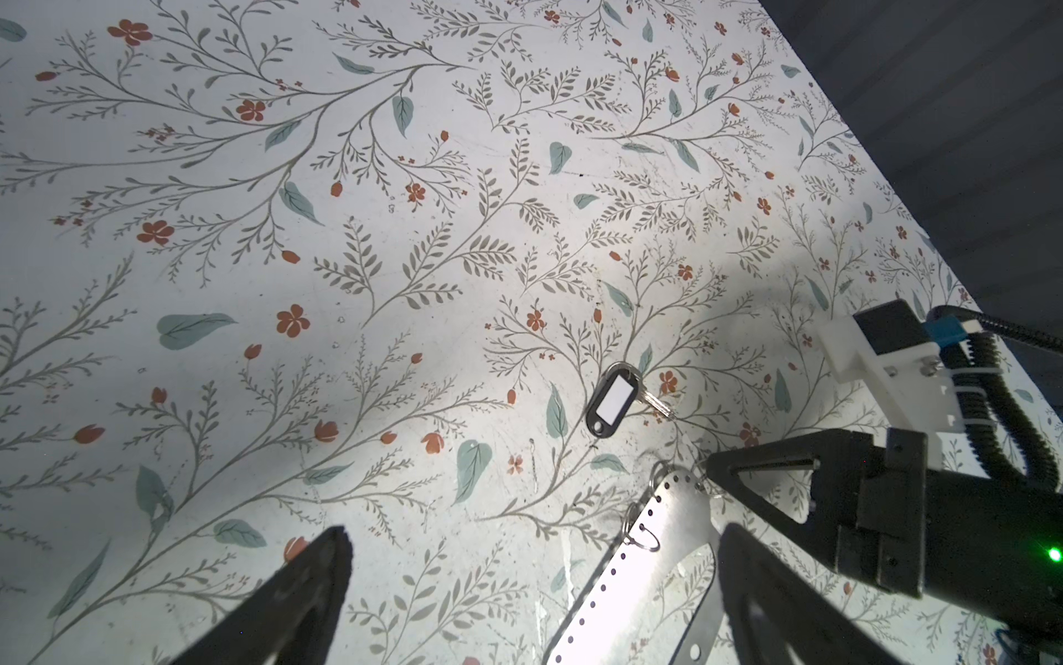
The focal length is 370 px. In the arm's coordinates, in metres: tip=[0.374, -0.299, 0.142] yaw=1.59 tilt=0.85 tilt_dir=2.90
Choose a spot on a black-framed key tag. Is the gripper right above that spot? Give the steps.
Black-framed key tag: at (618, 391)
Going straight down, the gripper lands at: (464, 509)
Gap right in the image ≈ 0.099 m
Gap up in the image ≈ 0.066 m
Image right, in the arm's axes = (cos(yaw), sin(yaw)) = (cos(1.59), sin(1.59)) = (-0.019, 1.000)
Image up, in the arm's axes = (-sin(yaw), cos(yaw)) = (-1.000, -0.019)
Move = gap right · image right + gap up · image up = 0.099 · (-0.019, 1.000) + 0.066 · (-1.000, -0.019) = (-0.068, 0.098) m
New position = tip + move = (0.374, -0.299) + (-0.068, 0.098) = (0.306, -0.201) m
Length of the move = √((-0.068)² + 0.098²) = 0.119 m
Lined up (within 0.02 m)? 0.119 ≥ 0.02, so no
